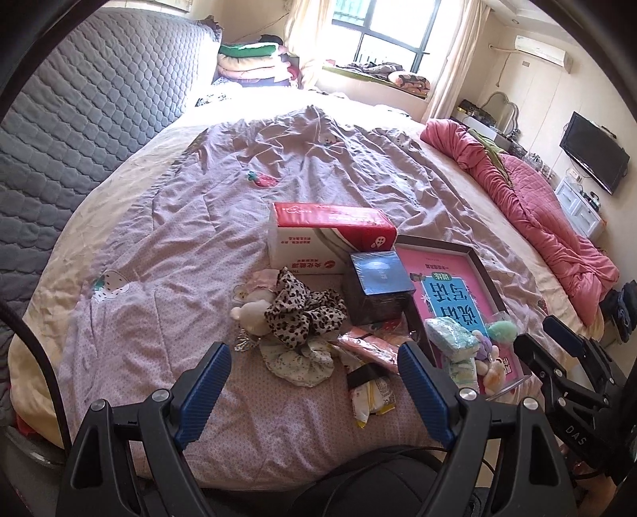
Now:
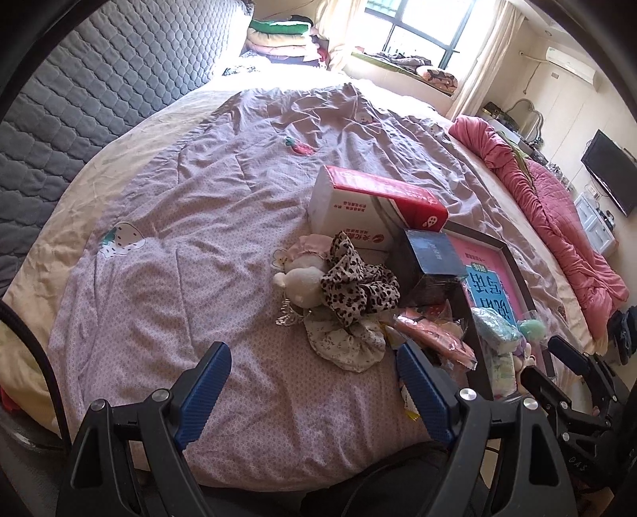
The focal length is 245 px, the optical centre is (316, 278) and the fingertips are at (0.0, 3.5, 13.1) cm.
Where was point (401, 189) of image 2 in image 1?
[347, 216]
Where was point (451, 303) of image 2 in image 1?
[407, 316]
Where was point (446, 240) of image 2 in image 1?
[396, 258]
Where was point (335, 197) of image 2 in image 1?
[281, 234]
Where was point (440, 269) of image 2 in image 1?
[384, 288]
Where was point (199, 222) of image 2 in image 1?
[172, 265]
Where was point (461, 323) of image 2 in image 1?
[413, 336]
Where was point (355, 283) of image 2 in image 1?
[296, 311]
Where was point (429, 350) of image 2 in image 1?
[373, 365]
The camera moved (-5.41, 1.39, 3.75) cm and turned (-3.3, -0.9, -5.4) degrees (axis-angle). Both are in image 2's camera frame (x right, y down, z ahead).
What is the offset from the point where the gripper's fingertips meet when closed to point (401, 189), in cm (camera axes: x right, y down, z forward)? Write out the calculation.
Same point in image 1: (347, 216)
Lens distortion: too large to triangulate
Estimated depth ≈ 29.5 cm
Right of the camera ≈ 11.4 cm
Down from the camera ≈ -11.7 cm
From the fingertips = (right, down, depth) − fingertips = (11.4, -11.7, 29.5) − (0.0, 3.5, 13.1) = (11.4, -15.2, 16.4) cm
Between the fingers? no
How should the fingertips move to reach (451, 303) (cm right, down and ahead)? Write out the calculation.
Same point in image 1: (407, 316)
Lens distortion: too large to triangulate
Estimated depth ≈ 29.8 cm
Right of the camera ≈ 18.6 cm
Down from the camera ≈ 3.4 cm
From the fingertips = (right, down, depth) − fingertips = (18.6, 3.4, 29.8) − (0.0, 3.5, 13.1) = (18.6, -0.1, 16.7) cm
Between the fingers? no
